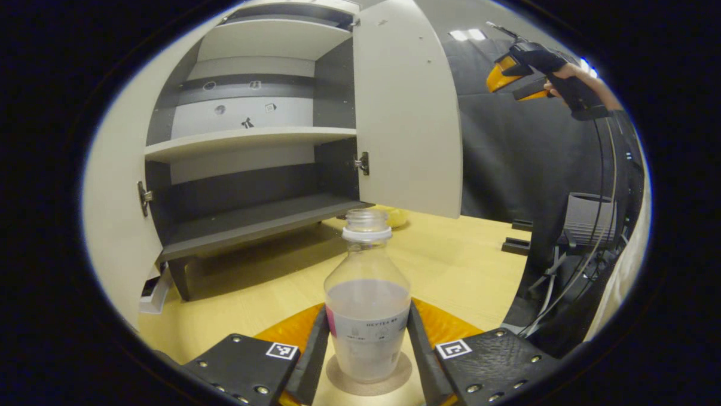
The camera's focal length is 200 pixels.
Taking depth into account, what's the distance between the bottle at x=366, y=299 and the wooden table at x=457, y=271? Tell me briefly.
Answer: Just about 0.347m.
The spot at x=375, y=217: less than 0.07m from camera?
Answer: No.
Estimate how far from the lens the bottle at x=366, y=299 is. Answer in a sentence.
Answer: The bottle at x=366, y=299 sits about 0.097m away.
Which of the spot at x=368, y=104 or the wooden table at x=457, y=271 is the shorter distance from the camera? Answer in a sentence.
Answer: The nearer one is the wooden table at x=457, y=271.
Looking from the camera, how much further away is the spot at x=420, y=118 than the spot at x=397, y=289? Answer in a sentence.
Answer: It's 0.220m deeper.
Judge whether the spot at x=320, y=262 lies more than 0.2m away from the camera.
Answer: Yes.
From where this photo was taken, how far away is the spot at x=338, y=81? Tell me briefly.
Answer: About 0.492m from the camera.
